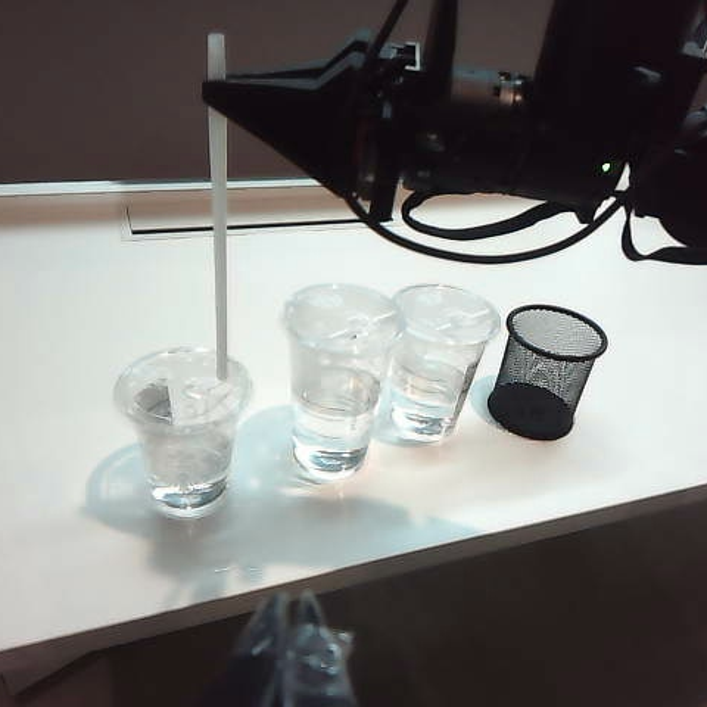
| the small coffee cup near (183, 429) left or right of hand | left |
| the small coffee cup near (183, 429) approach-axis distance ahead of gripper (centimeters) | 30.9 |
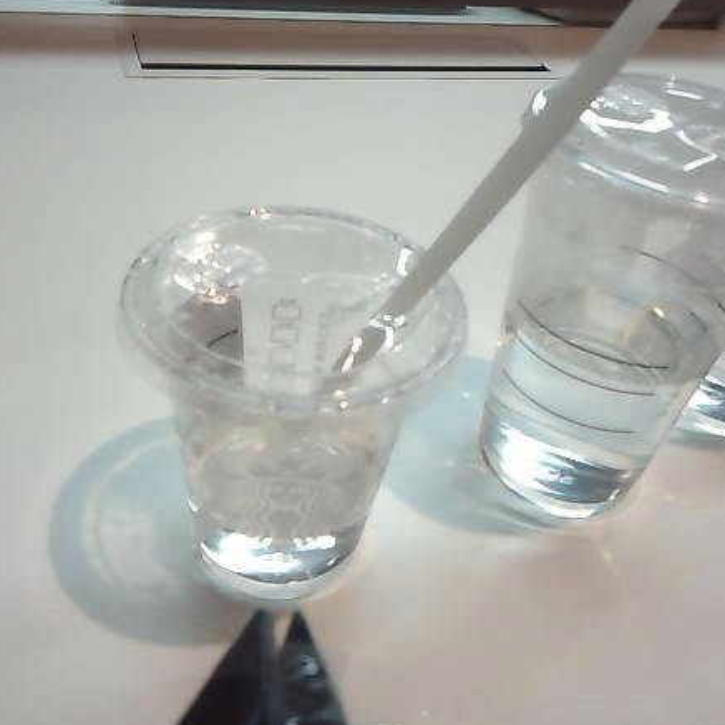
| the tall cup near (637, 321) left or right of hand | right |
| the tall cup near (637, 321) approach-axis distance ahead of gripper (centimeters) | 13.8 |
